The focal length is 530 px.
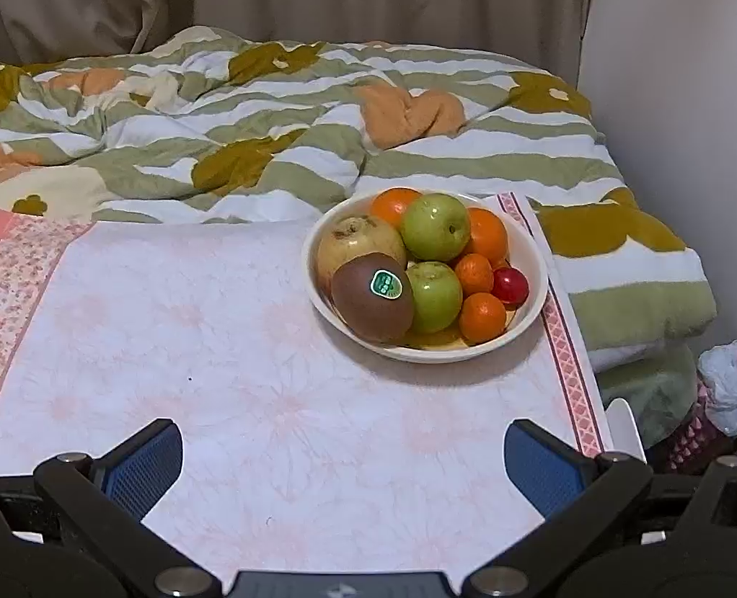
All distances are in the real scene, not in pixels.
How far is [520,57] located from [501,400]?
1406mm

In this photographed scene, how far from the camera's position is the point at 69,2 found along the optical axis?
3.771ft

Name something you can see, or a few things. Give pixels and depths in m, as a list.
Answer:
- yellow apple (358, 241): 0.398 m
- small red fruit (510, 286): 0.421 m
- green sticker (387, 284): 0.357 m
- pink floral cloth (202, 360): 0.399 m

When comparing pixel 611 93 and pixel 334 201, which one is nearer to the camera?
pixel 334 201

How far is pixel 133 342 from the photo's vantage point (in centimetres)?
40.8

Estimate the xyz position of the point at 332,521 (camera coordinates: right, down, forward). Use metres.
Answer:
(-0.021, 0.139, 0.316)

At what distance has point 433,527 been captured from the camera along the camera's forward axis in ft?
1.031

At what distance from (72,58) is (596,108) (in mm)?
1464

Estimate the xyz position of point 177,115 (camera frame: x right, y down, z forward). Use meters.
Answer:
(-0.397, -0.387, 1.036)

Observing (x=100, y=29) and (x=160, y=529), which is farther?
(x=100, y=29)

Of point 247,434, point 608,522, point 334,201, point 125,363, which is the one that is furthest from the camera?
point 334,201

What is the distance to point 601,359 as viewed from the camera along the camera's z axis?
61.4 cm

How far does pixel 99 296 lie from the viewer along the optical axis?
442 mm

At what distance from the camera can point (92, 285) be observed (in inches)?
17.82

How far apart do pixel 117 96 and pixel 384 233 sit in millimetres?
887

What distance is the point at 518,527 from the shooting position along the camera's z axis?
0.313 meters

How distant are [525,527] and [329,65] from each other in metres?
1.109

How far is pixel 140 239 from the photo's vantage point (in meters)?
0.501
